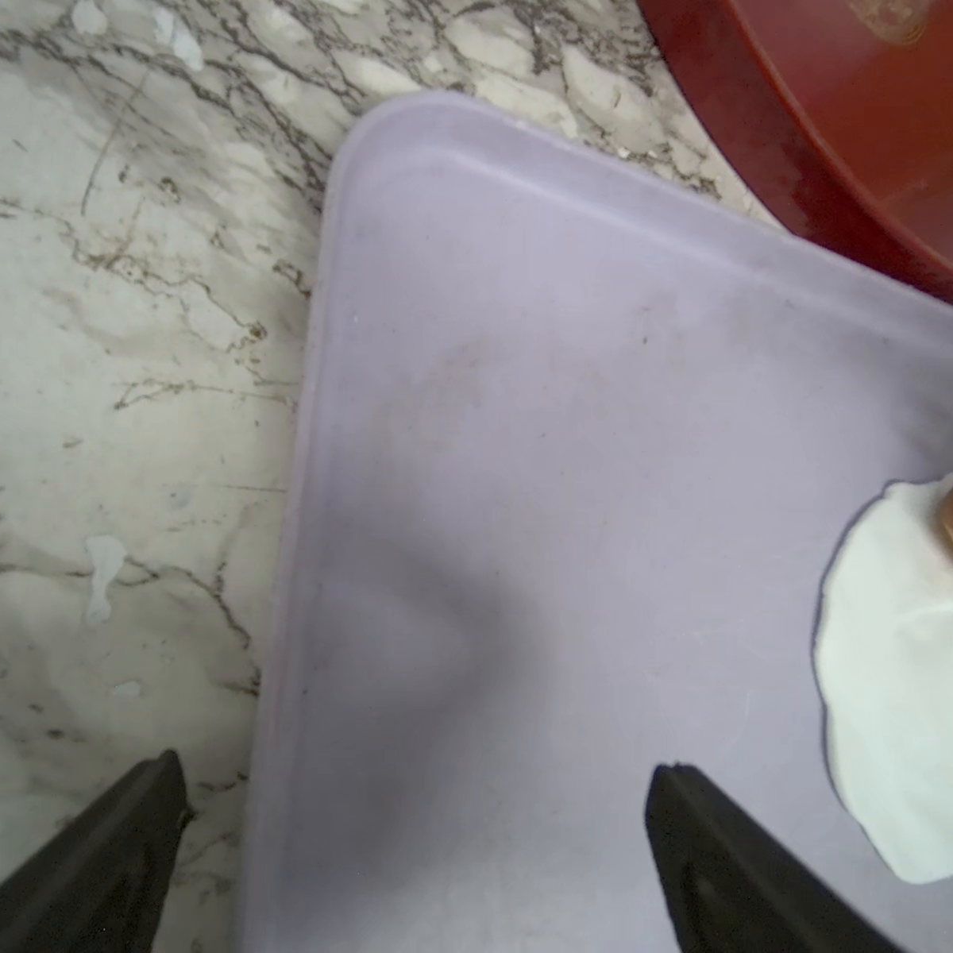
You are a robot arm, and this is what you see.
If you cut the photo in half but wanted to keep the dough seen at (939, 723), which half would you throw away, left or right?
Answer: left
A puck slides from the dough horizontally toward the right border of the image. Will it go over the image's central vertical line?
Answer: no
